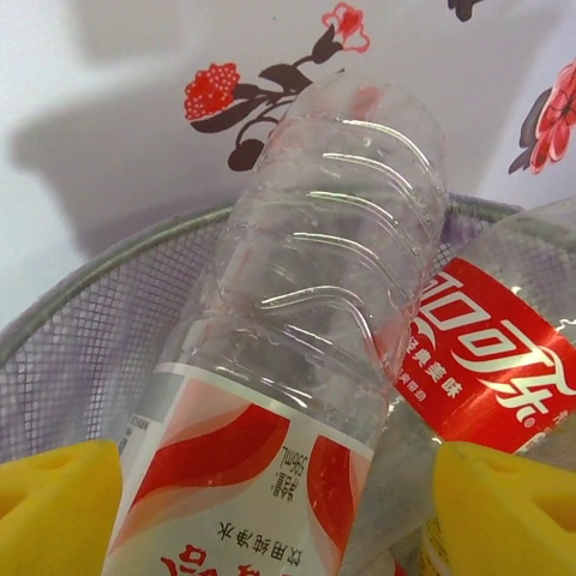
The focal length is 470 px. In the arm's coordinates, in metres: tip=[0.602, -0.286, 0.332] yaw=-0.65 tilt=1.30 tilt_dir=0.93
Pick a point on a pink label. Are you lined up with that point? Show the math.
Pink label: pixel (251, 486)
Spot straight below the gripper: (276, 465)
Gap right in the image: about -0.006 m
Gap up in the image: about -0.004 m
Image right, in the arm's axes = (cos(yaw), sin(yaw)) = (cos(-0.65), sin(-0.65)) = (0.796, -0.605)
Image up, in the arm's axes = (-sin(yaw), cos(yaw)) = (0.605, 0.796)
Move = gap right * image right + gap up * image up = -0.006 * (0.796, -0.605) + (-0.004) * (0.605, 0.796) = (-0.007, 0.000) m
New position = tip + move = (0.602, -0.286) + (-0.007, 0.000) = (0.595, -0.286) m
Length of the move = sqrt((-0.007)^2 + 0.000^2) = 0.007 m
Lined up (within 0.02 m)? 0.007 < 0.02, so yes
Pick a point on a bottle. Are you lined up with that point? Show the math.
Bottle: pixel (537, 315)
Spot straight below the gripper: (276, 465)
Gap right in the image: about 0.078 m
Gap up in the image: about 0.051 m
Image right, in the arm's axes = (cos(yaw), sin(yaw)) = (cos(-0.65), sin(-0.65)) = (0.796, -0.605)
Image up, in the arm's axes = (-sin(yaw), cos(yaw)) = (0.605, 0.796)
Move = gap right * image right + gap up * image up = 0.078 * (0.796, -0.605) + 0.051 * (0.605, 0.796) = (0.093, -0.007) m
New position = tip + move = (0.602, -0.286) + (0.093, -0.007) = (0.695, -0.293) m
Length of the move = sqrt(0.093^2 + (-0.007)^2) = 0.093 m
Lined up (within 0.02 m)? 0.093 >= 0.02, so no
